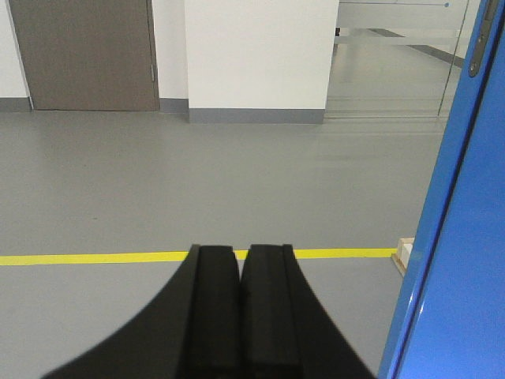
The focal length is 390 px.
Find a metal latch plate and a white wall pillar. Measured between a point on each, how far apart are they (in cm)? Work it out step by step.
Metal latch plate: at (475, 58), depth ≈ 46.8 cm
White wall pillar: at (256, 55), depth ≈ 259.1 cm
Offset in the image plane ≈ 66.5 cm
Depth offset = 259.1 − 46.8 = 212.3 cm
Straight-line distance = √(offset in the image plane² + depth offset²) = √(66.5² + 212.3²) = 222.5 cm
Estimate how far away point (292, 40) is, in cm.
255.3
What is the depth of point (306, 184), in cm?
201.2
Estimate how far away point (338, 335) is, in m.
0.08
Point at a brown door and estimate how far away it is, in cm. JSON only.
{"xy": [83, 54], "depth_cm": 279.4}
